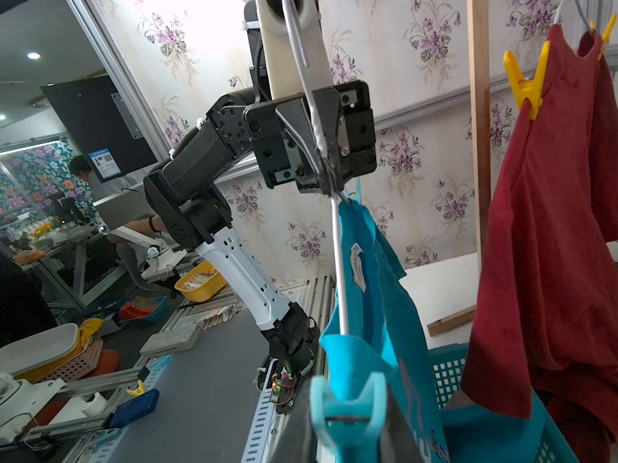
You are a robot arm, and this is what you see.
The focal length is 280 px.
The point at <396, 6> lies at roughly 59.2 centimeters from the camera.
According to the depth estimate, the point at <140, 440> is 63.7 centimeters from the camera.
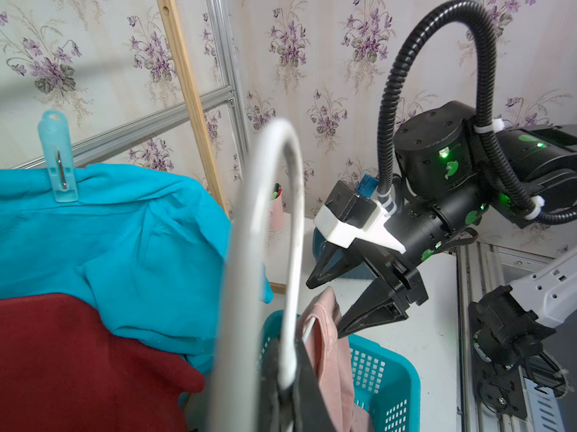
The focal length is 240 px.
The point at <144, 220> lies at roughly 20.7 centimeters from the camera.
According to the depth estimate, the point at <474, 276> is 62.4 centimeters from the camera.
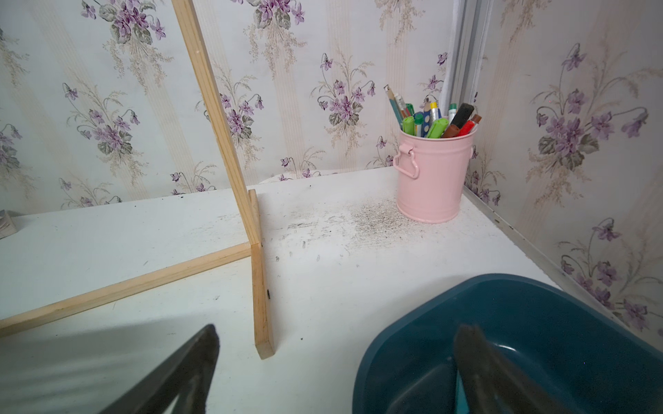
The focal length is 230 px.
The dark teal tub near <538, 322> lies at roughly 17.2 centimeters from the camera.
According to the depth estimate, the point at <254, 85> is 44.7 centimeters from the camera.
